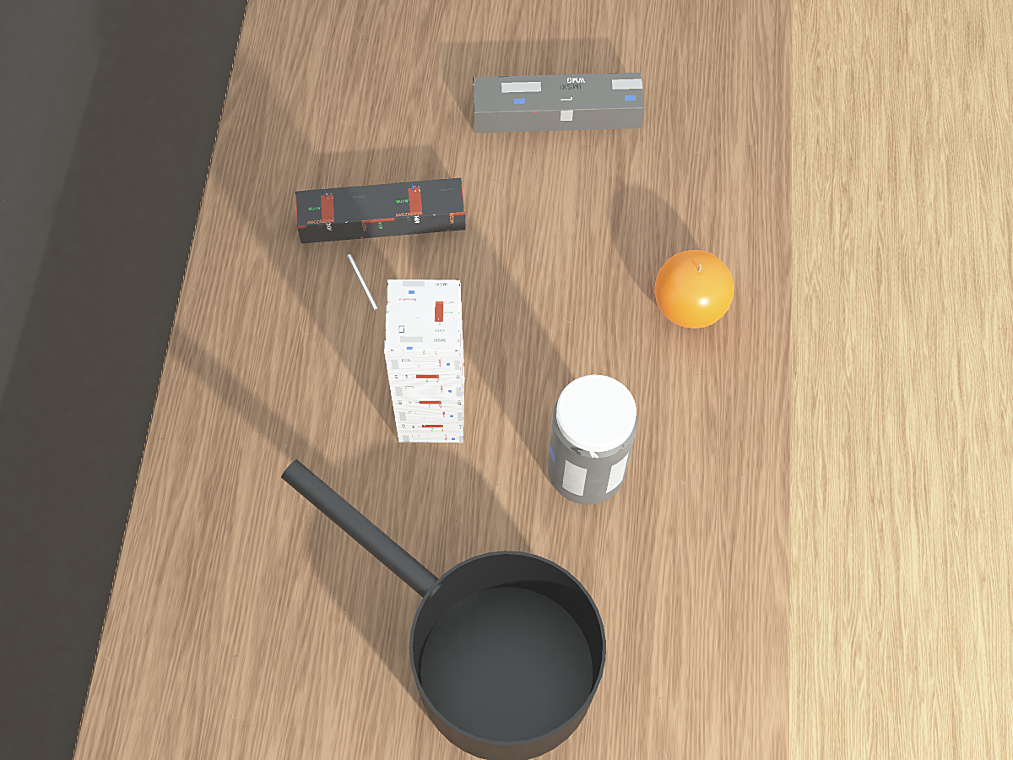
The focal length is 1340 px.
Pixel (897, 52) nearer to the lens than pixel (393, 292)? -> No.
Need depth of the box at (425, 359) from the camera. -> That's 117 centimetres.
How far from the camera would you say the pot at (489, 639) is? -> 125 centimetres or so.
